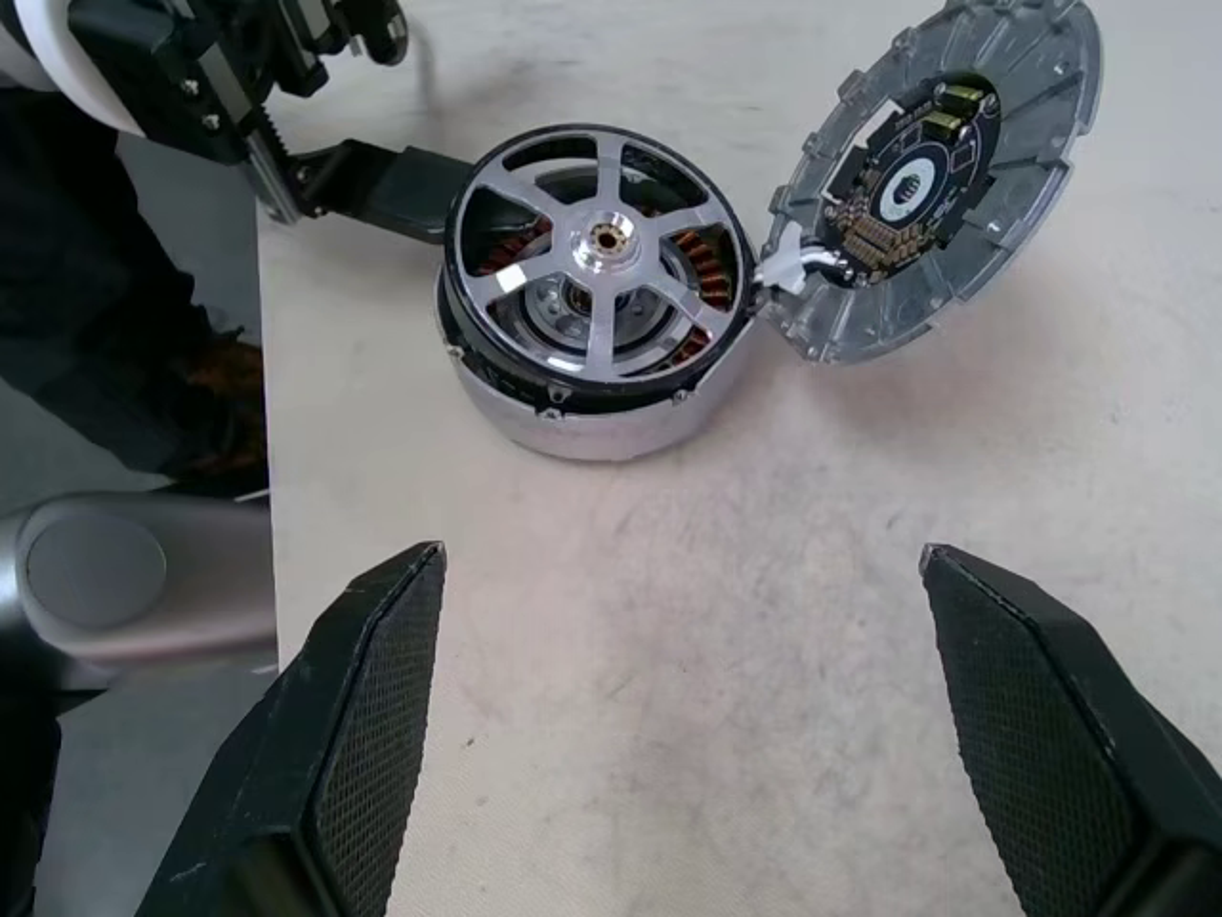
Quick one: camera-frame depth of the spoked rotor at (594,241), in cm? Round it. Roughly 20 centimetres
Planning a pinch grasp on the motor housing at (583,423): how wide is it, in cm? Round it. Roughly 8 centimetres
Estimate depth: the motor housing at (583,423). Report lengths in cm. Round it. Roughly 20 centimetres
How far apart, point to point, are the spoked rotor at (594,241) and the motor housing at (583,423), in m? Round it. Roughly 0.05 metres
